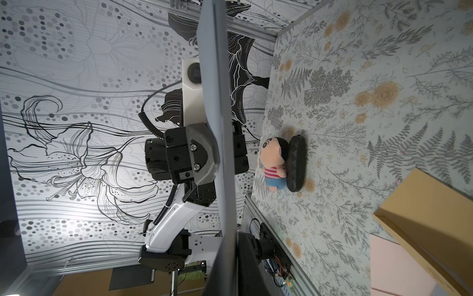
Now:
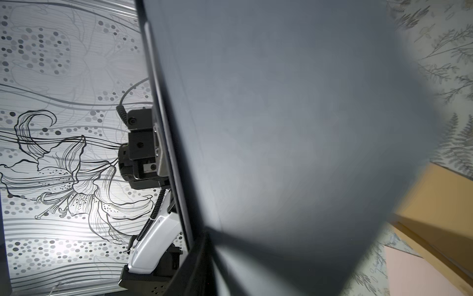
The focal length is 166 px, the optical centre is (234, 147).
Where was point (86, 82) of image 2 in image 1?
[91, 68]
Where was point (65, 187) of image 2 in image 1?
[74, 171]
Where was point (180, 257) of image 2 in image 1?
[189, 239]
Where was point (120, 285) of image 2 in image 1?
[139, 261]
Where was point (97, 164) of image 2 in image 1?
[104, 150]
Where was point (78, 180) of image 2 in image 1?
[86, 165]
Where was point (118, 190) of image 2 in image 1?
[125, 175]
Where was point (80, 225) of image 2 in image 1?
[90, 207]
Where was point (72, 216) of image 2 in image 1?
[81, 198]
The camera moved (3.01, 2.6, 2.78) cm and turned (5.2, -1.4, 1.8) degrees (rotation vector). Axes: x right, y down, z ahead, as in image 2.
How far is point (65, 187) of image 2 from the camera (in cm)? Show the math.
Same point in image 1: (74, 171)
Lens distortion: small
With the camera's turn undone = (74, 171) rotated by (-5.2, 1.4, -1.8) degrees = (80, 191)
Parallax in x = 80 - 65 = 15 px
Pixels from centre = 80 - 234 = -154 px
Depth = (focal length × move right - pixels from centre × move ahead) / parallax = (166 × 3.01 - (-154) × 2.78) / 15 = (499.66 - (-428.12)) / 15 = 927.78 / 15 = 61.9 cm
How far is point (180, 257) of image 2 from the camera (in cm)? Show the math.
Same point in image 1: (189, 239)
Lens distortion: small, but non-square pixels can throw off triangulation
Depth by eye ≈ 43.1 cm
